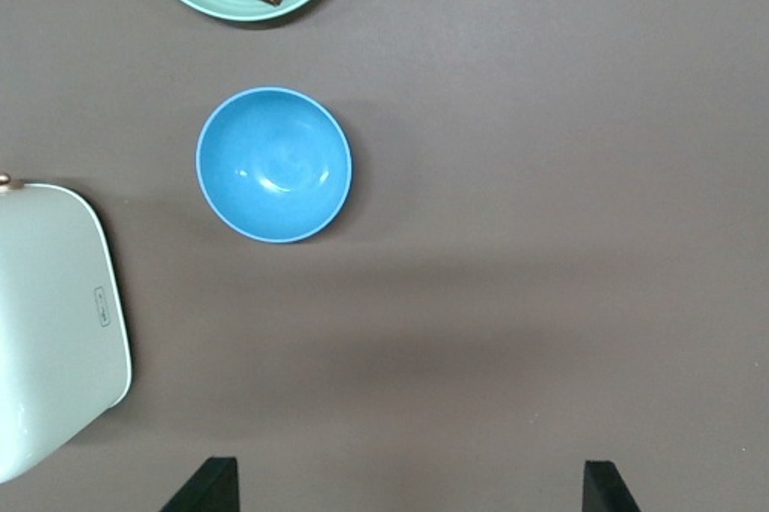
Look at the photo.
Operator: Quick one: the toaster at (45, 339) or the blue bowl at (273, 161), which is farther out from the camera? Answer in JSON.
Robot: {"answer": "blue bowl"}
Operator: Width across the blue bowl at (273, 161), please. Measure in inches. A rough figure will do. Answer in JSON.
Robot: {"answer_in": 5}
